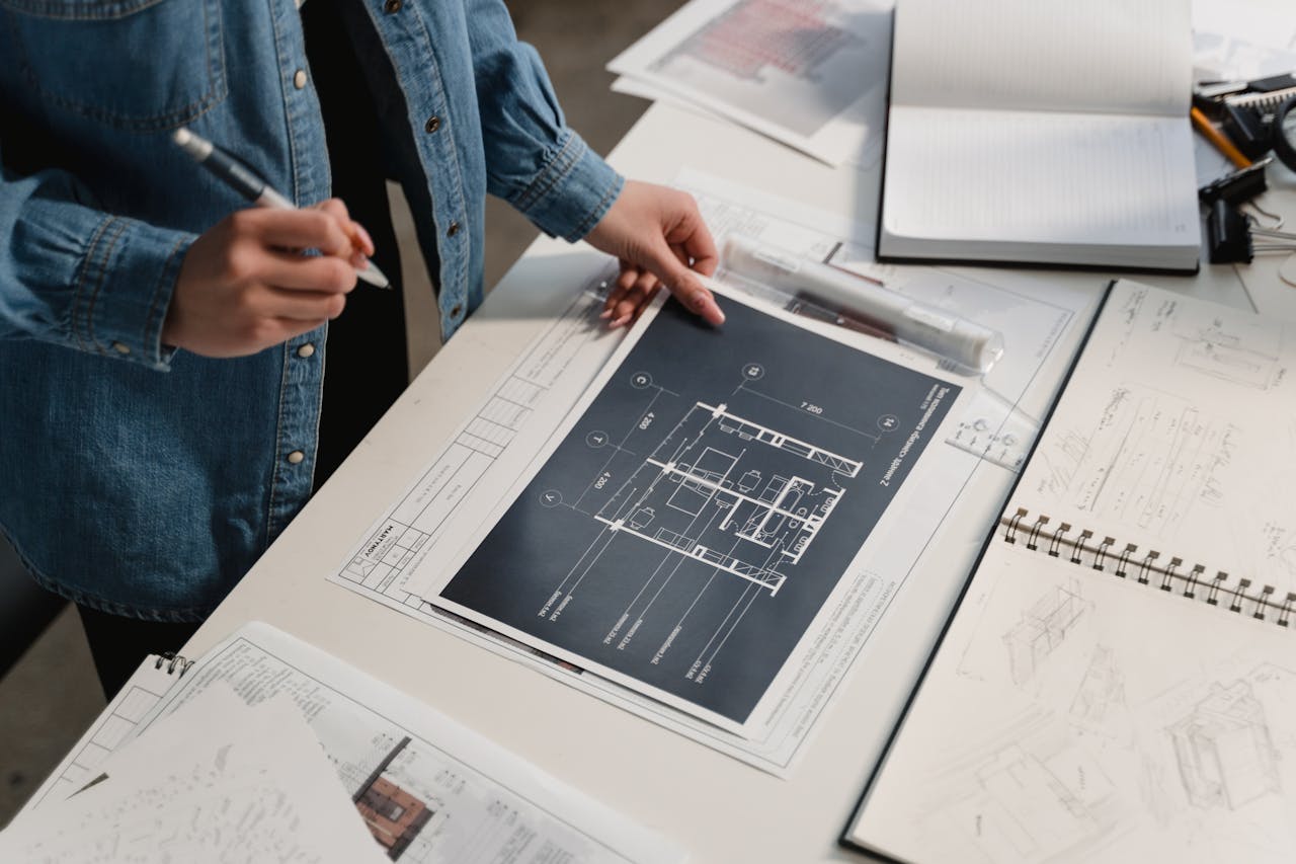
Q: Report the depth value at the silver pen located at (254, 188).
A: 97.6 cm.
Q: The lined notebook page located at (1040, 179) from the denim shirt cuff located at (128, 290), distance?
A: 59.9 cm.
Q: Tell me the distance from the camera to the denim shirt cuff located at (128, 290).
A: 97.0 cm.
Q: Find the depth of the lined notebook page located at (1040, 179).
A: 125.0 cm.
